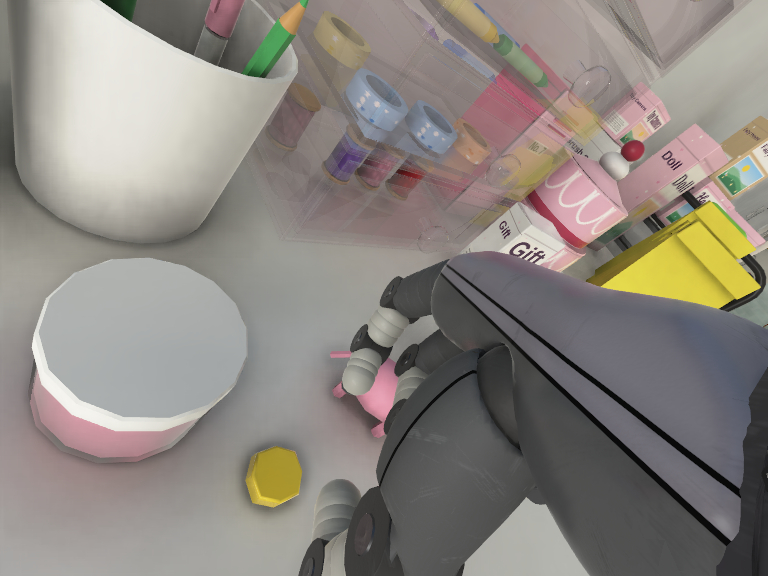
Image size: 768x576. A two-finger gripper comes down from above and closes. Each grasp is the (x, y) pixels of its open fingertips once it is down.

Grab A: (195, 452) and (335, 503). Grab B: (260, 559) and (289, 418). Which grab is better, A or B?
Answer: B

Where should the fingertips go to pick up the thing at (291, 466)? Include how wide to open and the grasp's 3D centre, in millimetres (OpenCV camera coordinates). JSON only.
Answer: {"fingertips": [[260, 528], [277, 436]], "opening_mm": 41, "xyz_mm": [-54, 91, 186]}

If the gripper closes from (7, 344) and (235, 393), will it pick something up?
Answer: Yes

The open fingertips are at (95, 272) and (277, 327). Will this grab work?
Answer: No

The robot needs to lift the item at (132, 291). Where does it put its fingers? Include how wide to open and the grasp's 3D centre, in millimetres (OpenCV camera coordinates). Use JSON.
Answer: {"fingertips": [[6, 326], [240, 399]], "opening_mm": 90, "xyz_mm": [-103, 33, 164]}

